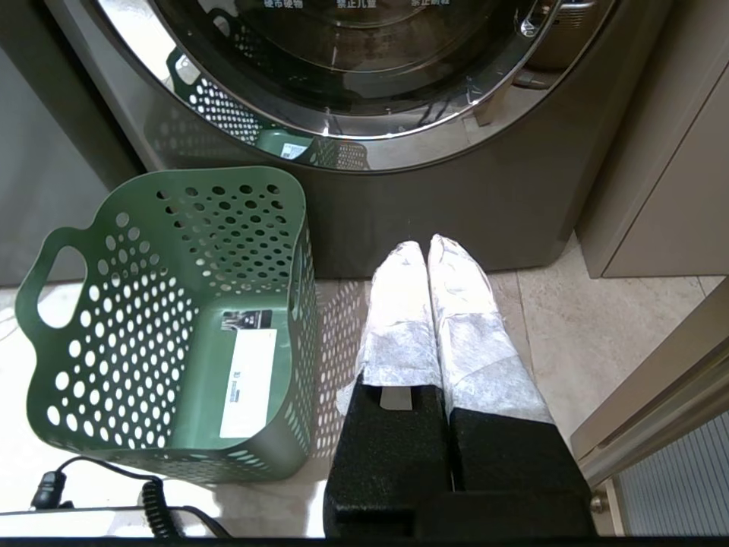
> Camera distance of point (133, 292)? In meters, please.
0.715
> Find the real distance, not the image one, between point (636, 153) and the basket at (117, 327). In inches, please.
29.9
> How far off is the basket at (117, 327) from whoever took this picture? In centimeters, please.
67.1
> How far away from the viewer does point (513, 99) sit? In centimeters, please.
57.0
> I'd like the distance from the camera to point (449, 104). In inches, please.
23.0
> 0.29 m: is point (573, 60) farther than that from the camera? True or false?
true
